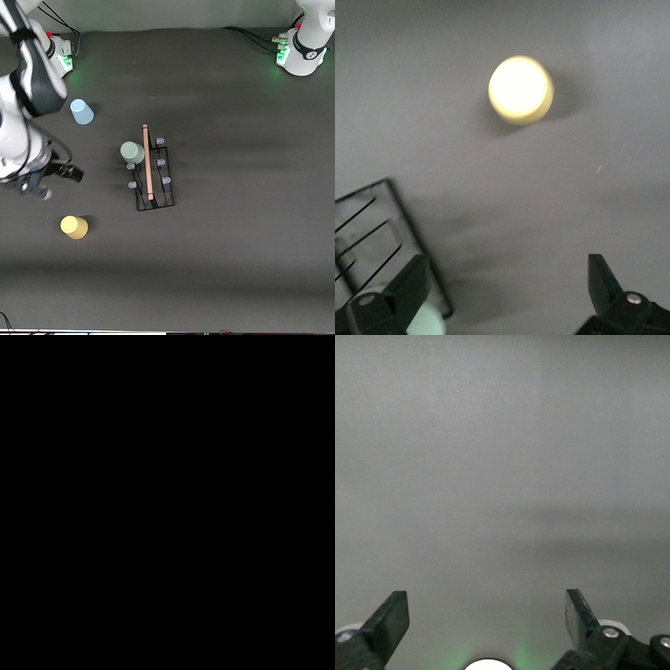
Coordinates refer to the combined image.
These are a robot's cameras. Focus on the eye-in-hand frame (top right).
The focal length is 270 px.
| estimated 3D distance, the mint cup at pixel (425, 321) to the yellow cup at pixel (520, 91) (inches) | 11.0 |
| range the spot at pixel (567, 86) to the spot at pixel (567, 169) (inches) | 4.2 |
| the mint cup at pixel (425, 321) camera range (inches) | 12.4 |
